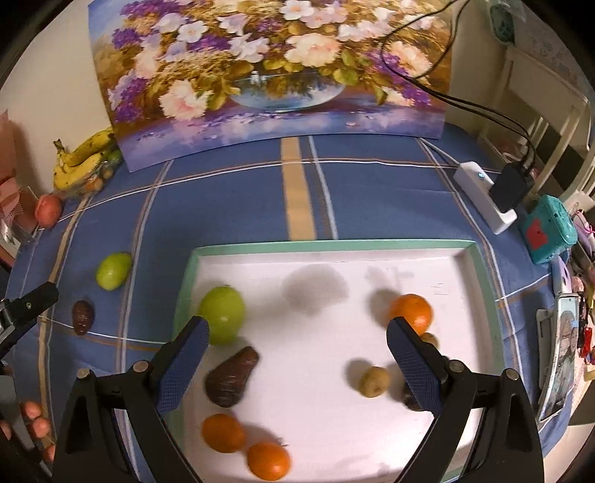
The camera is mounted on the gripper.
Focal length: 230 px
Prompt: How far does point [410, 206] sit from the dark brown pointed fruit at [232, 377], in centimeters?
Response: 26 cm

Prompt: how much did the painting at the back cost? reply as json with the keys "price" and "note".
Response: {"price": null, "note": "can't tell the price from the photo"}

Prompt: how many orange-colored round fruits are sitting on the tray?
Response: there are three of them on the tray.

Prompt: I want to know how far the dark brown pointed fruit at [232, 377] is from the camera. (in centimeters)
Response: 15 cm

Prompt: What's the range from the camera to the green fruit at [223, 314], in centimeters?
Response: 16 cm

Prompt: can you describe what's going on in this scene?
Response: a table with a blue striped cloth holds a white tray with a green rim and various fruits on it. more fruit sits to the left, a floral painting stands at the back, and a power strip and some clutter are on the right. dark gripper parts reach in from the bottom.

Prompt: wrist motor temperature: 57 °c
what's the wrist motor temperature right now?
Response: the wrist motor is at 57 °c.

